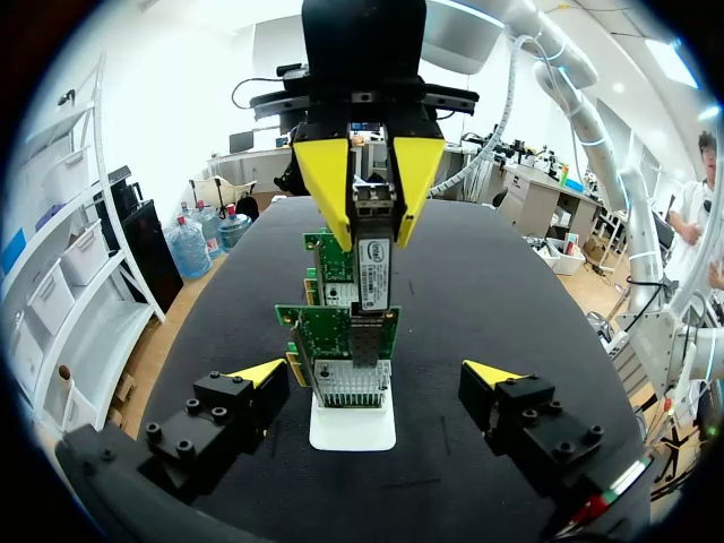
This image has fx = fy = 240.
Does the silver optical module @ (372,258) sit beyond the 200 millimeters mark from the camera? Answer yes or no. no
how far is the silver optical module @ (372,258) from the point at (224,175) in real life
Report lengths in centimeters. 320.4 centimeters
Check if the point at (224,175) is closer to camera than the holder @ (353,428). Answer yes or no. no
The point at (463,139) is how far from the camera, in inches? 82.6 inches
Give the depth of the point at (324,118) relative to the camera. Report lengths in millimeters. 119 millimeters
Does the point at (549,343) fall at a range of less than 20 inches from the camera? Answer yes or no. yes
